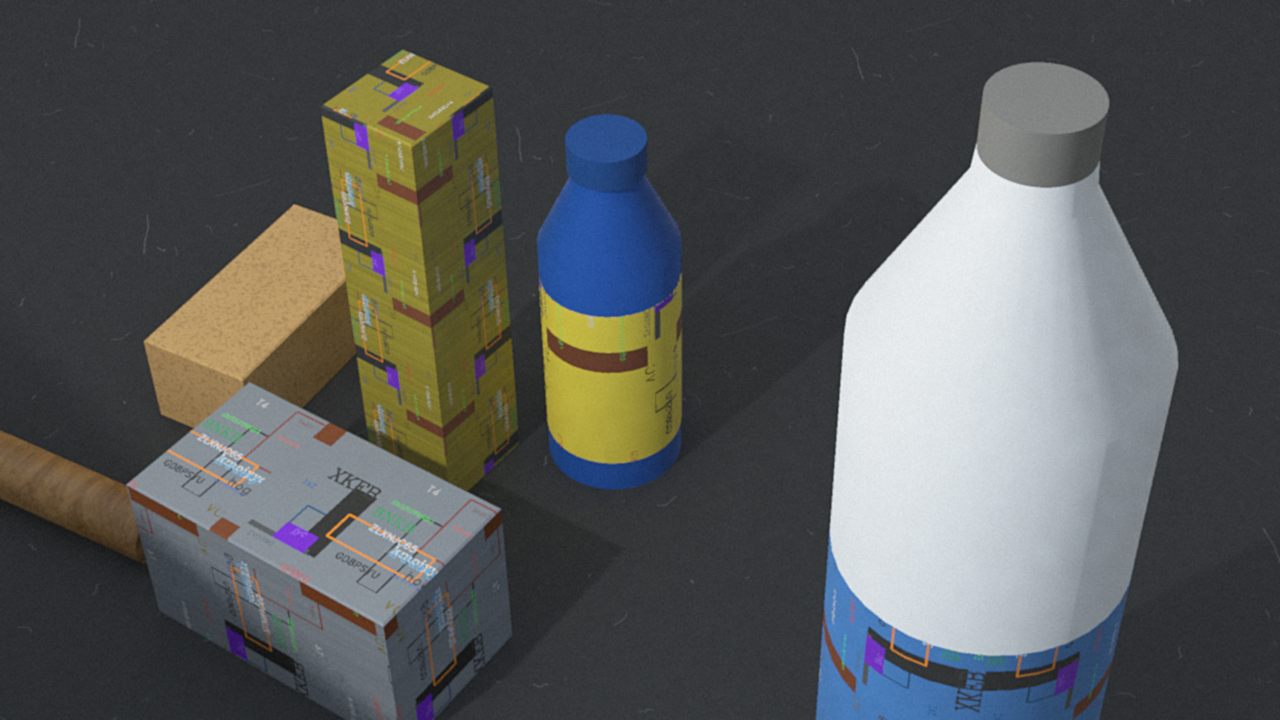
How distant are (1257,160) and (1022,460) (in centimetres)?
53.2

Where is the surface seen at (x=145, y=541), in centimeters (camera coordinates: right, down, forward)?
(-18.4, 6.7, 74.7)

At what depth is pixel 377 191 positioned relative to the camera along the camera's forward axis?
722mm

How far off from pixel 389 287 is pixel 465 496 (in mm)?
88

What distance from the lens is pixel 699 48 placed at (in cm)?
106.0

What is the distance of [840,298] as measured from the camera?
0.909 m

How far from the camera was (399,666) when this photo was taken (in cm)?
69.8

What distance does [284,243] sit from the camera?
0.874 metres

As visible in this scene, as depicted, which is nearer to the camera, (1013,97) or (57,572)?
(1013,97)

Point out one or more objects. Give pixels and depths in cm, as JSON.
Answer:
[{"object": "box", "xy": [425, 264], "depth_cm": 73.0}]

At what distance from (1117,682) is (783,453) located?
16.9 centimetres

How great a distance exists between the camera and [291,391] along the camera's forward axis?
84.7 centimetres

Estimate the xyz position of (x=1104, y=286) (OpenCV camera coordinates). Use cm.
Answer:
(11.5, -1.8, 50.0)

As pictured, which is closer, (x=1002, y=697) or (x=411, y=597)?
(x=1002, y=697)

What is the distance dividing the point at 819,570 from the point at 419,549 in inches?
6.73

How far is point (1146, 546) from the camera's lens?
795 millimetres

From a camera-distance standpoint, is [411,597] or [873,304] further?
[411,597]

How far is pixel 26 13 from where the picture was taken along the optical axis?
1.094m
